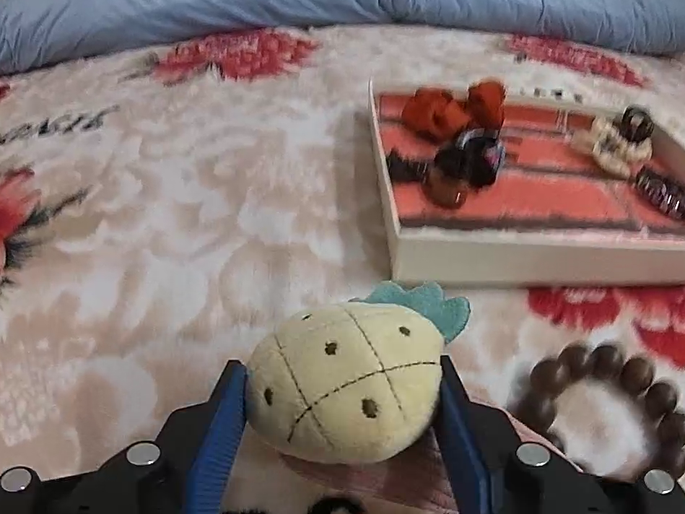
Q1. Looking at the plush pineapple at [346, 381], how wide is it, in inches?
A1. 2 in.

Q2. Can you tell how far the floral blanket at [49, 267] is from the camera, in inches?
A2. 10 in.

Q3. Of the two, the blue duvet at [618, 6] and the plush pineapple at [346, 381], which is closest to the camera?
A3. The plush pineapple.

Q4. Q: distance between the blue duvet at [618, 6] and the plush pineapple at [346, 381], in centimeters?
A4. 103 cm.

